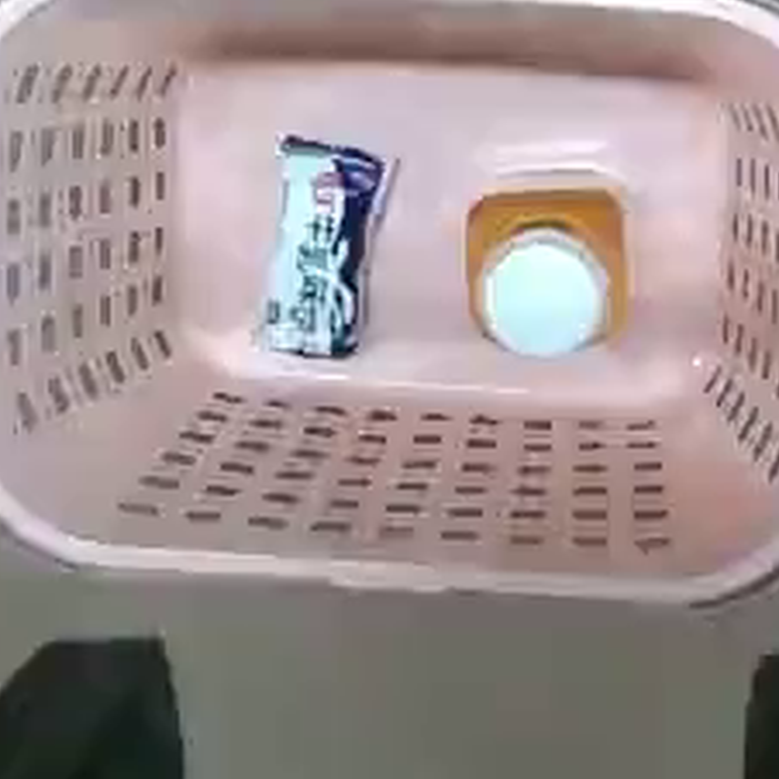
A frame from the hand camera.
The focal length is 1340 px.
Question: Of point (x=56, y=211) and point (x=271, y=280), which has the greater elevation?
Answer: point (x=56, y=211)

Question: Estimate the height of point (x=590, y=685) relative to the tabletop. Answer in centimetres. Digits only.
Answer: 0.0

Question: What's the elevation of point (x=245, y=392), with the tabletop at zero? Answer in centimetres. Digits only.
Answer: 1.8

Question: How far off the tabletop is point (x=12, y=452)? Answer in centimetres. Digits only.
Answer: 15.6

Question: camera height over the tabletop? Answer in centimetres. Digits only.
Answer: 57.5

